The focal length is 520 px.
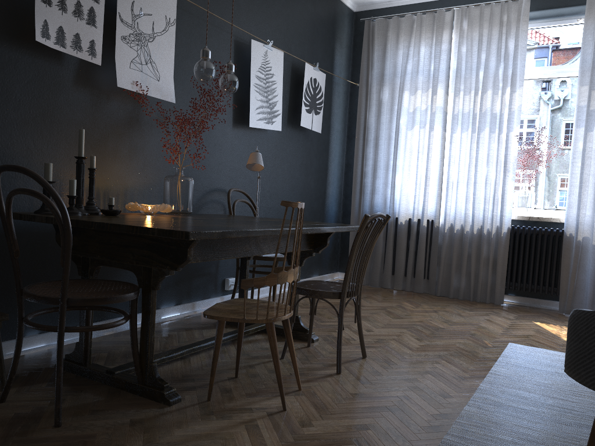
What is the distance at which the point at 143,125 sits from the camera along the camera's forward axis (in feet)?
10.5

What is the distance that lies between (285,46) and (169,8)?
1.51m

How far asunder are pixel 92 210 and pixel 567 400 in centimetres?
243

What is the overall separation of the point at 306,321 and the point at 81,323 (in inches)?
66.9

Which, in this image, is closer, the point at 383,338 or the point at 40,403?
the point at 40,403

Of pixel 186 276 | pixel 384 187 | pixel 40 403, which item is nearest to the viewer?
pixel 40 403

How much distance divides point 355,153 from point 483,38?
161 centimetres

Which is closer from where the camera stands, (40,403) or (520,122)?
(40,403)

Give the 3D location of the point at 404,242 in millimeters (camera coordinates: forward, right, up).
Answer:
(5228, 1082, -114)

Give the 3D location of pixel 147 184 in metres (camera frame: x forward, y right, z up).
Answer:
(3.25, -0.95, 0.29)

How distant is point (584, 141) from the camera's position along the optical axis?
4369 mm

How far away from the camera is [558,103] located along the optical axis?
4.85 meters

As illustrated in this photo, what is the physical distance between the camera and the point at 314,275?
533cm

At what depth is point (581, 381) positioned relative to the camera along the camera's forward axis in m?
1.54

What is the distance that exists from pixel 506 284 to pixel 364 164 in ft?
6.05

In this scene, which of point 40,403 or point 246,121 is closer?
point 40,403

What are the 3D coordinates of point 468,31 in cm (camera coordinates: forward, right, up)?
(483, 160, 188)

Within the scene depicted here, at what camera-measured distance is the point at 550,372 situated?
2.80 meters

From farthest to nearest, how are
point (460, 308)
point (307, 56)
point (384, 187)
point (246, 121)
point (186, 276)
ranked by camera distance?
point (384, 187)
point (307, 56)
point (460, 308)
point (246, 121)
point (186, 276)

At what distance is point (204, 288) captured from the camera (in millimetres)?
3818

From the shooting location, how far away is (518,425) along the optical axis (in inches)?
81.8

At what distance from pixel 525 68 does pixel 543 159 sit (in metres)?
0.90

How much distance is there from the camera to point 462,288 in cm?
491
